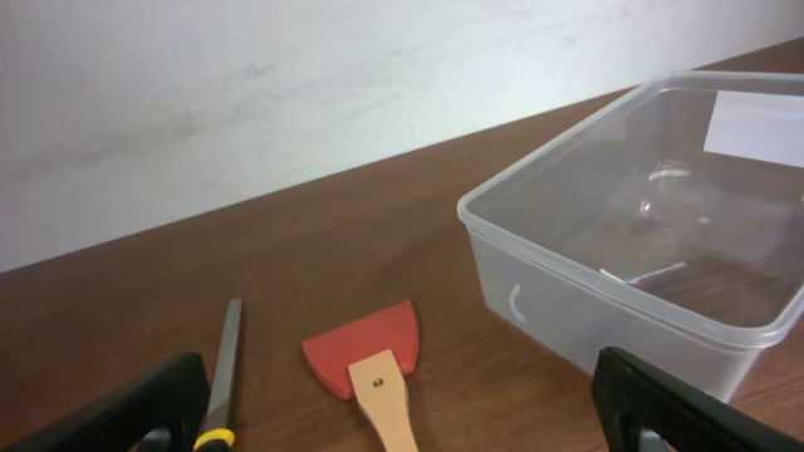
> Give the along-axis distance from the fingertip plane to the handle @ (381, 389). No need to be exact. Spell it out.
Thirteen centimetres.
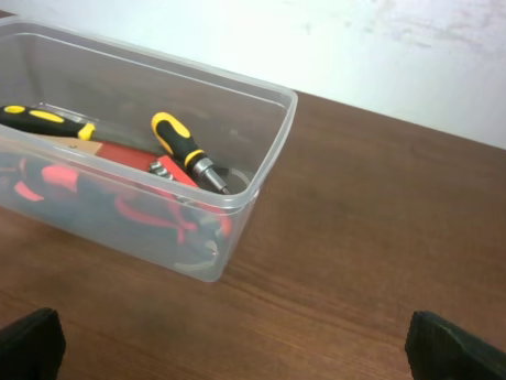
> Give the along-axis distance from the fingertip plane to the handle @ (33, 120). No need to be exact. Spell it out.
Thirty centimetres.
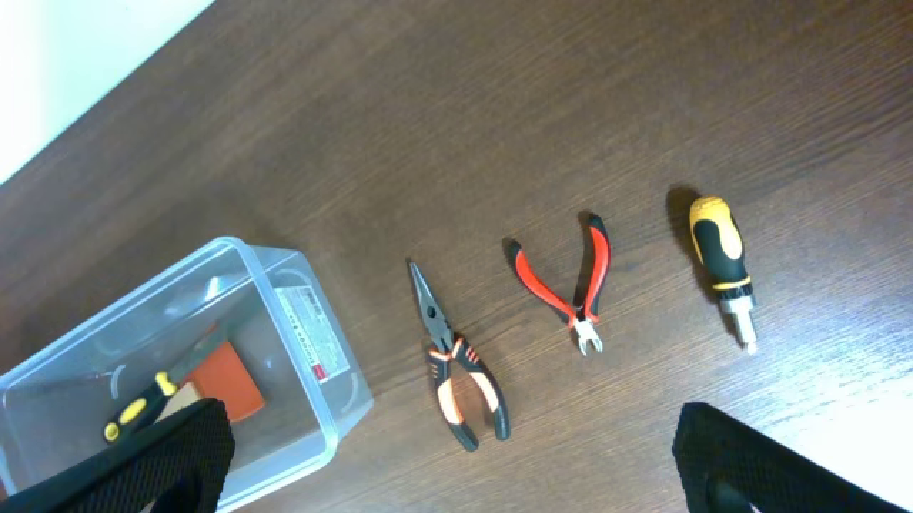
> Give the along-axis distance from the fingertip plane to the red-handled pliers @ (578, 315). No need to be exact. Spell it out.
Twenty-four centimetres.
